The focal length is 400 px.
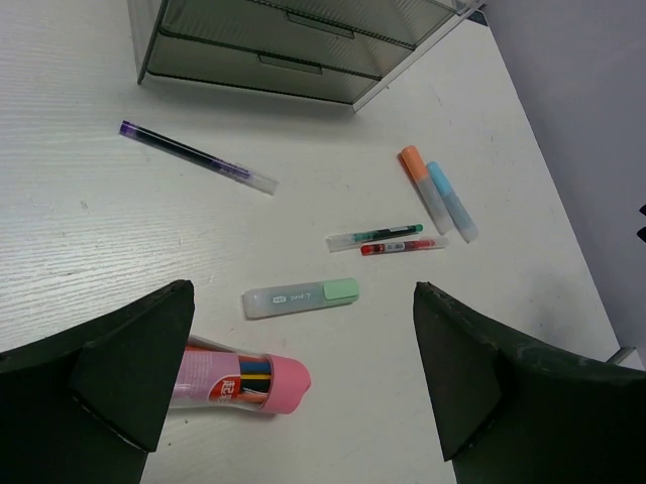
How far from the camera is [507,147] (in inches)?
26.55

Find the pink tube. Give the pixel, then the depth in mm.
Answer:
[243,378], 273 mm

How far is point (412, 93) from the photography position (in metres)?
0.56

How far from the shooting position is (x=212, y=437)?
28.9 cm

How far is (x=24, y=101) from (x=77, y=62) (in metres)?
0.06

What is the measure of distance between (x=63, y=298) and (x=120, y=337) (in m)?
0.21

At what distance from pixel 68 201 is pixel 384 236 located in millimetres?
299

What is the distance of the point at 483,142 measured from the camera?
0.64 m

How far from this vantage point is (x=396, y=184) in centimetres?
48.5

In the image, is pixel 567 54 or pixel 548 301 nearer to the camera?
pixel 548 301

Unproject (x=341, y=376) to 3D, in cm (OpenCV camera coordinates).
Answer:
(2.4, 12.1, 36.5)

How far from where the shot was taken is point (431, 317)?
12.5 centimetres

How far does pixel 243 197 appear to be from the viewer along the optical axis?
0.36 m

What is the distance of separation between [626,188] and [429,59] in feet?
1.38

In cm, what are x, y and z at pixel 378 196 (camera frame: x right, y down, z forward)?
(7.3, -5.8, 46.2)

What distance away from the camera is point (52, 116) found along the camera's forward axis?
0.958ft

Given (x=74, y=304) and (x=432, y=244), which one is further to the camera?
(x=432, y=244)

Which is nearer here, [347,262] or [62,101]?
[62,101]
